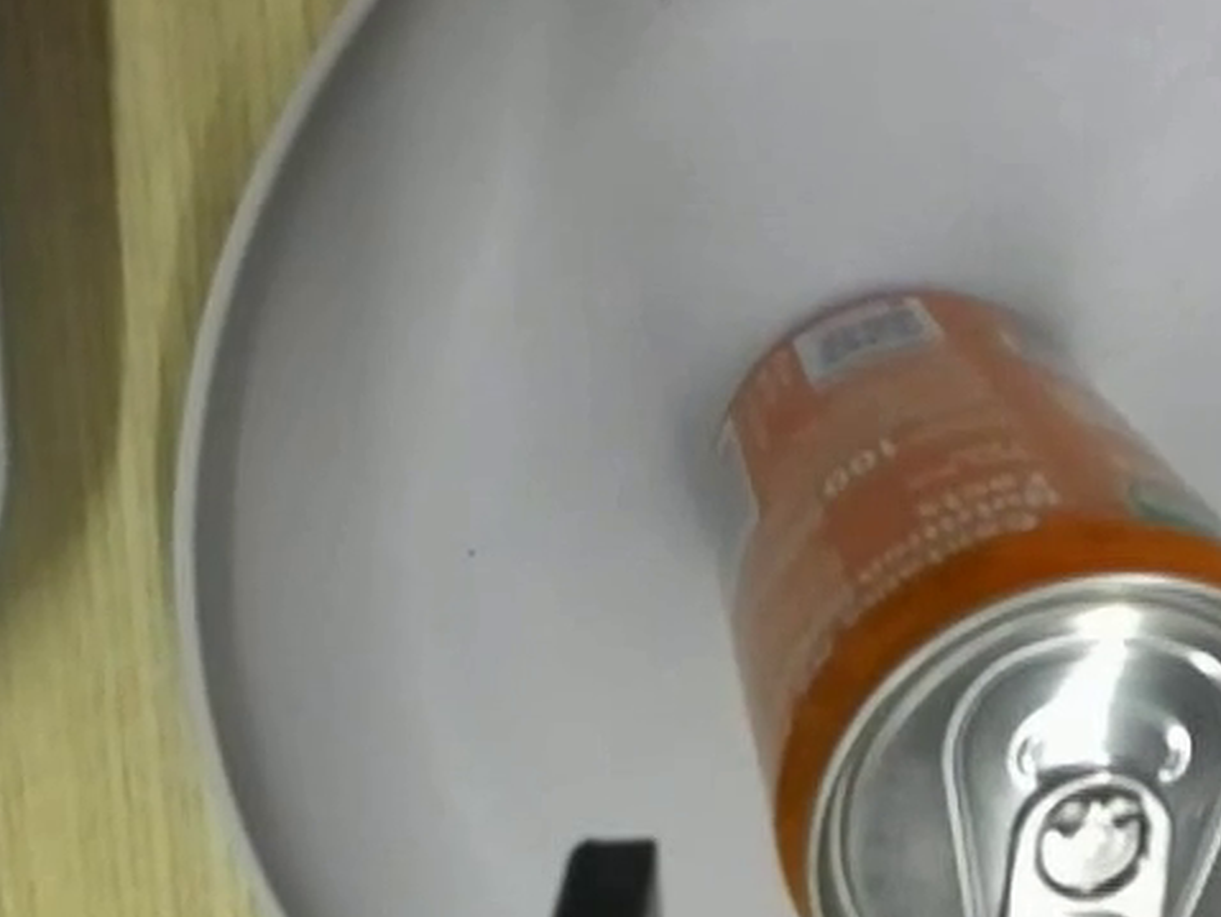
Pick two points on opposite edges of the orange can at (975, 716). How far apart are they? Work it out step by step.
True size ≈ 5.3 cm
Opposite edges: (793, 895), (1198, 498)
Apparent size = √((1198 − 793)² + (895 − 498)²) = 567 px
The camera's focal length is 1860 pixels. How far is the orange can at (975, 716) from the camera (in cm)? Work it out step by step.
Distance = focal length × true size / apparent size = 1860 × 5.3 / 567 = 17.4 cm
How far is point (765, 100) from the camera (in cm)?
24.0
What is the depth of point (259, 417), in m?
0.241
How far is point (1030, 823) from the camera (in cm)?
17.1
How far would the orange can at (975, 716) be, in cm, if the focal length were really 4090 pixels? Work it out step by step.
Distance = focal length × true size / apparent size = 4090 × 5.3 / 567 = 38.2 cm
